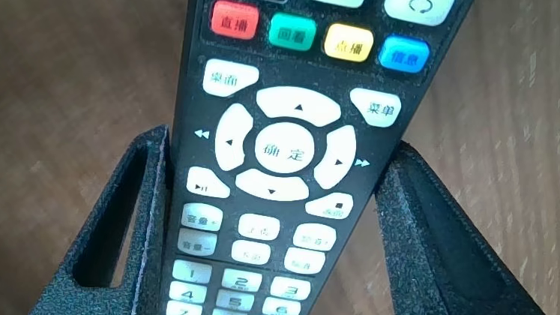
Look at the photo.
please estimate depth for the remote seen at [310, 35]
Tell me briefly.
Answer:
The remote seen at [310, 35] sits about 88 millimetres away.
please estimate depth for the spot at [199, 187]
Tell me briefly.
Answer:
The spot at [199, 187] sits about 111 millimetres away.
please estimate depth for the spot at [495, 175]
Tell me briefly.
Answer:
The spot at [495, 175] sits about 155 millimetres away.
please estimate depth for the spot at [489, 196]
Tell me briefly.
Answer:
The spot at [489, 196] sits about 160 millimetres away.
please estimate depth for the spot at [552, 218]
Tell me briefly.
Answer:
The spot at [552, 218] sits about 165 millimetres away.
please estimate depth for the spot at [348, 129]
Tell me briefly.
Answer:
The spot at [348, 129] sits about 101 millimetres away.
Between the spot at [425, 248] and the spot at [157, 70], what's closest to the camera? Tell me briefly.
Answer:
The spot at [425, 248] is the nearer one.
